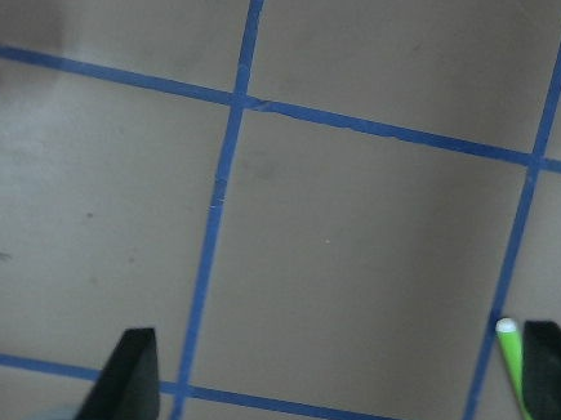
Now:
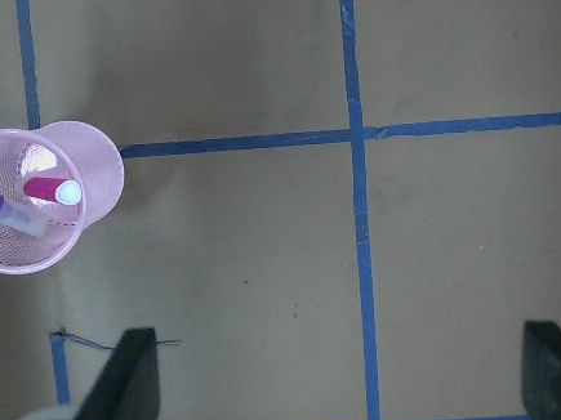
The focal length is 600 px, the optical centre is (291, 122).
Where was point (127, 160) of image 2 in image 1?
out of view
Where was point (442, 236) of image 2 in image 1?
[294, 221]
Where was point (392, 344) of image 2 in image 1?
[217, 311]
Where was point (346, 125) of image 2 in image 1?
[230, 89]
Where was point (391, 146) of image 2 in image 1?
[268, 121]
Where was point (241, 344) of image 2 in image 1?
[69, 274]
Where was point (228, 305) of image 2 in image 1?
[66, 233]
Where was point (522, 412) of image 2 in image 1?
[322, 405]
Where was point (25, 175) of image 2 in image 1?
out of view
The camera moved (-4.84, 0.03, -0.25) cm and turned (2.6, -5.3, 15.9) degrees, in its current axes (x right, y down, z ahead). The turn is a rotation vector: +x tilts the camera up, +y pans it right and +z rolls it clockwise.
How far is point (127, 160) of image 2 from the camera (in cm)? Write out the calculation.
Match in image 1: out of view, so can't triangulate
Depth ~ 46.1 cm
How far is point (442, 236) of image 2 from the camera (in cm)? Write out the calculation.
Match in image 1: (294, 221)
Lens distortion: small
With the camera's turn undone = (294, 221) rotated by (-2.6, 5.3, -15.9) degrees = (381, 237)
Parallax in x = 381 - 442 = -61 px
Pixels from centre = 381 - 291 = 90 px
Depth = (focal length * move right - pixels from centre * move ahead) / parallax = (600 * (-4.84) - 90 * (-0.25)) / (-61) = (-2904 - (-22.5)) / (-61) = -2881.5 / (-61) = 47.2 cm
